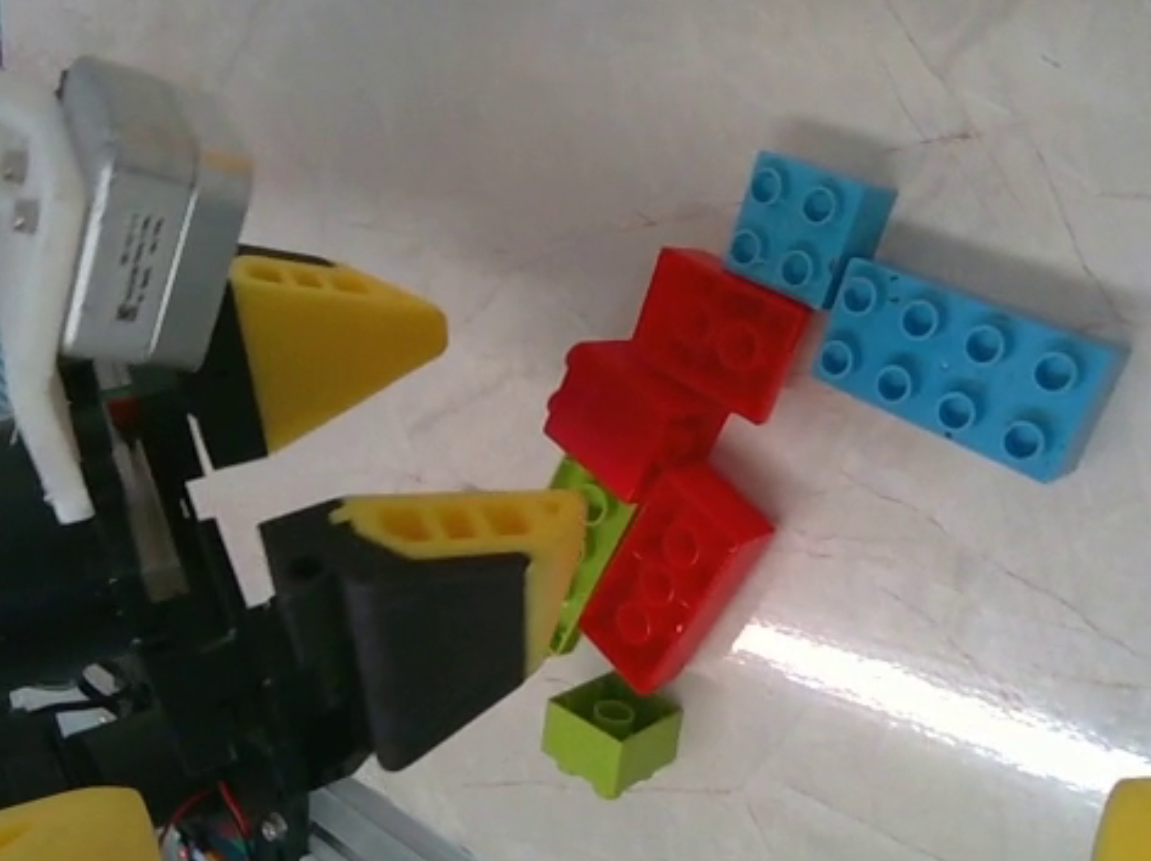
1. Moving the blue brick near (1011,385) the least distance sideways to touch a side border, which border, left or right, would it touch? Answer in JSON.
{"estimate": "right"}
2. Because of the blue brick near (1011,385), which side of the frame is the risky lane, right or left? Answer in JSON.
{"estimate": "right"}
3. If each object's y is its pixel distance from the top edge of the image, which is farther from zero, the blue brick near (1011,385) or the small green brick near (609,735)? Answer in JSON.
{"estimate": "the small green brick"}
